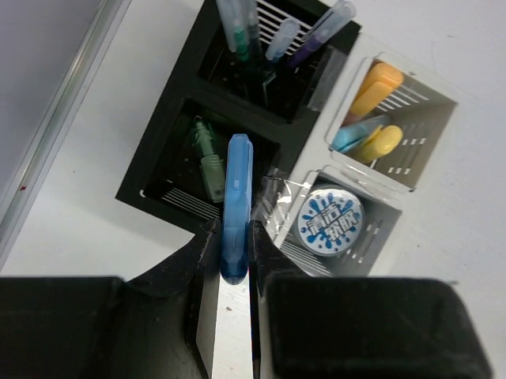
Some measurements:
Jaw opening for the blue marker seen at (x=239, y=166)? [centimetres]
1.3 cm
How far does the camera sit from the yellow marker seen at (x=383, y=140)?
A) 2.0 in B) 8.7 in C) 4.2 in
B
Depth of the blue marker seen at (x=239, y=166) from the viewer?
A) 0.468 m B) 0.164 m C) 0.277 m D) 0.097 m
B
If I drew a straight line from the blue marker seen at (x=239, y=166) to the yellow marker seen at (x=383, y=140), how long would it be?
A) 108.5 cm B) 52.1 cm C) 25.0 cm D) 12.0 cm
D
